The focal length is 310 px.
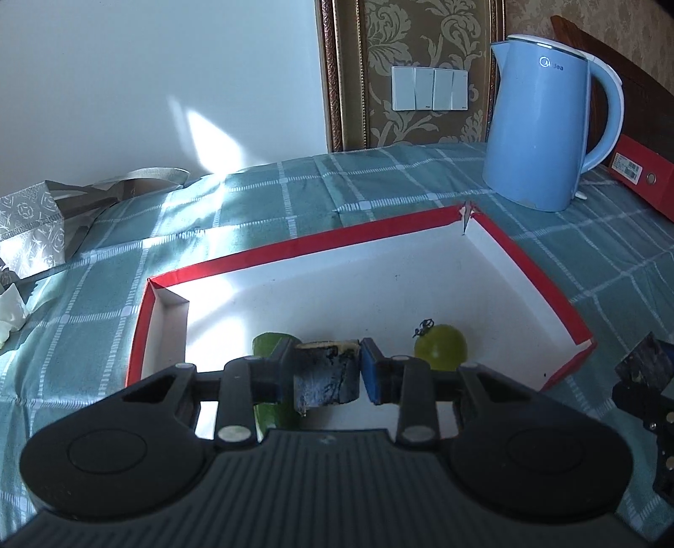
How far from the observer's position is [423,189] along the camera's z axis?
393mm

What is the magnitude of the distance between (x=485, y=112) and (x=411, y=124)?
7.59 inches

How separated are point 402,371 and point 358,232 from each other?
7.58 inches

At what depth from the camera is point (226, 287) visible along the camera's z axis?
0.27 meters

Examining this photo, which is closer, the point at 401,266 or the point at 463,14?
the point at 401,266

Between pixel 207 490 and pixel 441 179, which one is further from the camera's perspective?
pixel 441 179

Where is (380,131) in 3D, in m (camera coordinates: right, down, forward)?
(0.104, -0.263, 0.564)

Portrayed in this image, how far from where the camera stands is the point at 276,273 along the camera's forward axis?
0.27m

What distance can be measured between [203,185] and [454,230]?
367 millimetres

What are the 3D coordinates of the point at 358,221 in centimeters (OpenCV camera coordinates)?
(3.5, -5.1, 34.3)

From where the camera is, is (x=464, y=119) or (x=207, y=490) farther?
(x=464, y=119)

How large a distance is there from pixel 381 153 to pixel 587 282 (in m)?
0.38

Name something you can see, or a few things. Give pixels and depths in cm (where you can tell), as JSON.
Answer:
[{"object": "green tomato", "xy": [440, 347], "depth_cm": 17.7}, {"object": "dark-skinned chunk", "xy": [326, 372], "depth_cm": 13.4}, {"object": "cucumber", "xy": [269, 344]}, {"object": "red tray", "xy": [526, 269], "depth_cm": 22.6}]

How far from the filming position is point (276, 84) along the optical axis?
526 millimetres

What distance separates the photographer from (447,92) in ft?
1.72

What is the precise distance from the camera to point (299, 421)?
0.18 m

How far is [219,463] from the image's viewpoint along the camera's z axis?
5.0cm

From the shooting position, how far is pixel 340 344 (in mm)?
135
